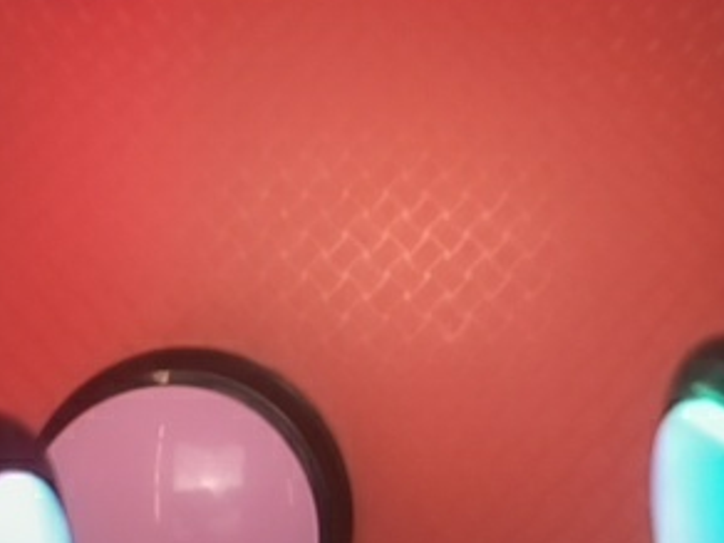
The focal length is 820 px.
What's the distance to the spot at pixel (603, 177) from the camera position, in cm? 24.8 centimetres
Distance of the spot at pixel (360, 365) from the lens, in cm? 23.8 centimetres
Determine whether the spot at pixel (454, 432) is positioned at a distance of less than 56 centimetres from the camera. Yes
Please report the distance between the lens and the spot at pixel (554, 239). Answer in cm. 24.5 centimetres
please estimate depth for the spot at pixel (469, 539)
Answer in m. 0.235 metres
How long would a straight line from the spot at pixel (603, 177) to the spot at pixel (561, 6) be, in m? 0.057 metres
